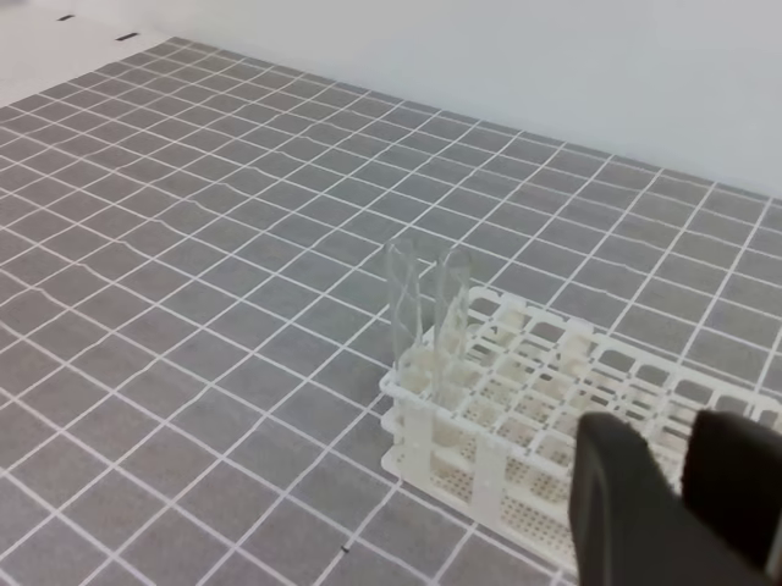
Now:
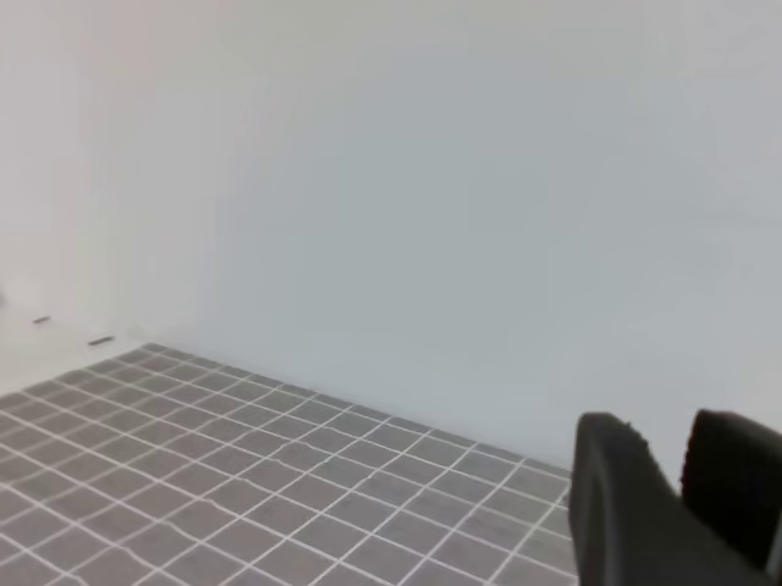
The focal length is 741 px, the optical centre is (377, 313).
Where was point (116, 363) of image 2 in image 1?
[148, 56]
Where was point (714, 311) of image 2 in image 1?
out of view
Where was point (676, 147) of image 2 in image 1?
out of view
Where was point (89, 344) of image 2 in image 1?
[117, 40]
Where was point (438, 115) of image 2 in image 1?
out of view
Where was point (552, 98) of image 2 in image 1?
out of view
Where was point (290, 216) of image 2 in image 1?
out of view
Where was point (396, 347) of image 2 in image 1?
[409, 31]
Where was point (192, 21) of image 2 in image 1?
out of view
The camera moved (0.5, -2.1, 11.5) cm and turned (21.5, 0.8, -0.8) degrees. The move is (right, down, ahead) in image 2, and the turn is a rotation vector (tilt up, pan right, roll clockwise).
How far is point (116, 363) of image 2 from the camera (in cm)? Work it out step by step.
Same point in image 1: (148, 56)
Lens distortion: small
Without the rotation = (148, 56) rotated by (-21.5, -0.8, 0.8) degrees = (151, 340)
Shift in x = 151 - 116 = 35 px
Pixels from centre = 151 - 377 = -226 px
Depth = (focal length × move right - pixels from centre × move ahead) / shift = (741 × 0.5 - (-226) × 11.5) / 35 = (370.5 - (-2599)) / 35 = 2969.5 / 35 = 84.8 cm
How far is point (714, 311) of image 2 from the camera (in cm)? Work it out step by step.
Same point in image 1: out of view, so can't triangulate
Depth by eye ≈ 54.1 cm
